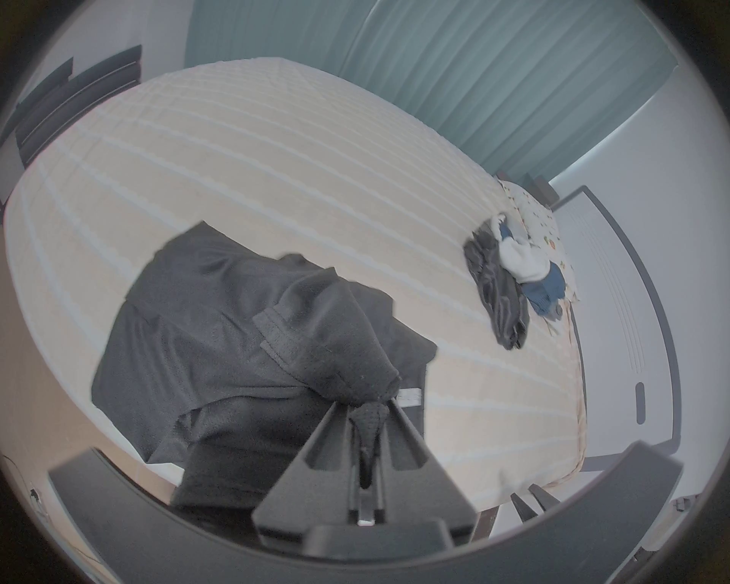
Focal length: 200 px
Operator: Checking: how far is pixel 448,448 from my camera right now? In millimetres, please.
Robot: 204 millimetres, roughly.
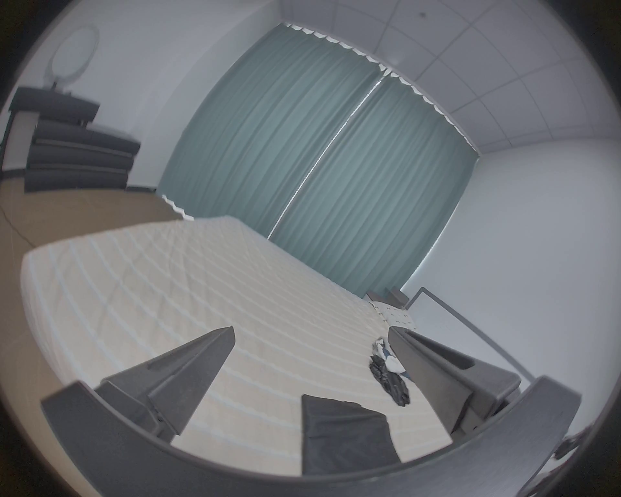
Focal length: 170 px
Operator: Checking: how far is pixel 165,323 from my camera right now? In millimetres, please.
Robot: 317 millimetres, roughly.
